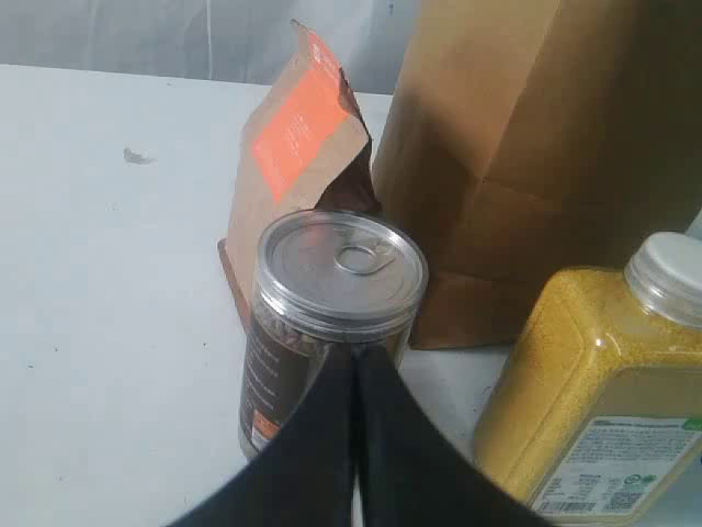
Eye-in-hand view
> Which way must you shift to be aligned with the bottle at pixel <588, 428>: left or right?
My answer: right.
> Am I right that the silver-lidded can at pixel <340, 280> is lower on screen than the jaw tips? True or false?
False.
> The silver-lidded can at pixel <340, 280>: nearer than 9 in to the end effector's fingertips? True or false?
True
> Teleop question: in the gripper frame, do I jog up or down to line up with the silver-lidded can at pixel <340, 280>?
You'd move down.
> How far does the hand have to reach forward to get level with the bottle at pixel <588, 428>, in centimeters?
Approximately 8.0 cm.
